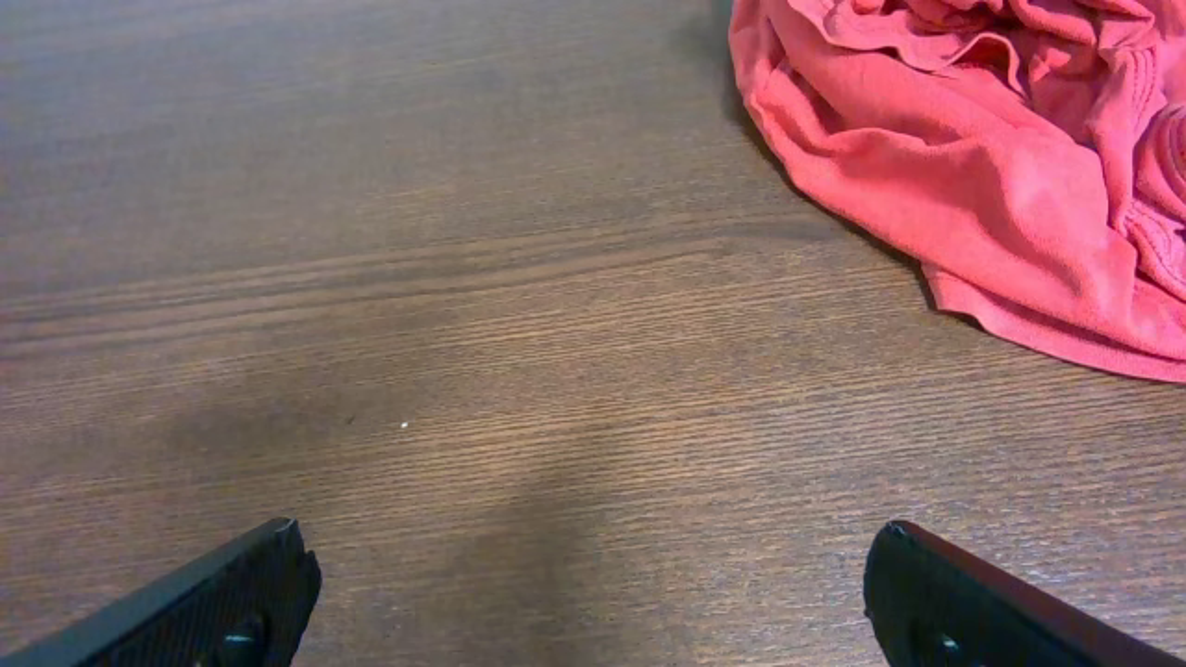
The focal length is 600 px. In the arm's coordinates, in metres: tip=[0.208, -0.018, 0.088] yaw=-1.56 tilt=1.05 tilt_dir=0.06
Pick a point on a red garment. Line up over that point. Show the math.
Red garment: pixel (970, 119)
Spot straight below the gripper: (618, 645)
Offset right in the image: about 0.138 m
Offset up in the image: about 0.168 m
Image right, in the arm's axes = (cos(yaw), sin(yaw)) = (cos(-1.56), sin(-1.56)) = (0.011, -1.000)
Image up, in the arm's axes = (-sin(yaw), cos(yaw)) = (1.000, 0.011)
Move = offset right * image right + offset up * image up = 0.138 * (0.011, -1.000) + 0.168 * (1.000, 0.011) = (0.170, -0.136) m
New position = tip + move = (0.208, -0.018) + (0.170, -0.136) = (0.378, -0.154) m
Distance to move = sqrt(0.170^2 + (-0.136)^2) = 0.218 m
Lined up before moving (within 0.02 m)? 0.218 >= 0.02, so no
